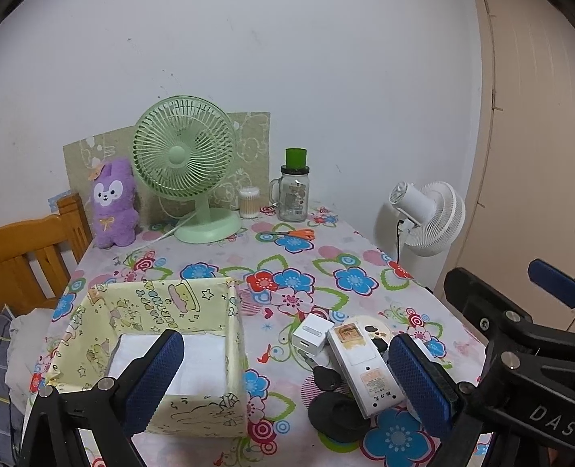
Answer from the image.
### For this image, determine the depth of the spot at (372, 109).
It's roughly 73.2 cm from the lens.

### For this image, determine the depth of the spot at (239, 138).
It's roughly 64.4 cm from the lens.

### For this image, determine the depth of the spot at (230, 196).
It's roughly 70.9 cm from the lens.

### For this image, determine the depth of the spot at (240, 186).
It's roughly 70.7 cm from the lens.

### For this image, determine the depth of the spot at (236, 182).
It's roughly 69.7 cm from the lens.

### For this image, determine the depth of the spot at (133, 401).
It's roughly 5.6 cm from the lens.

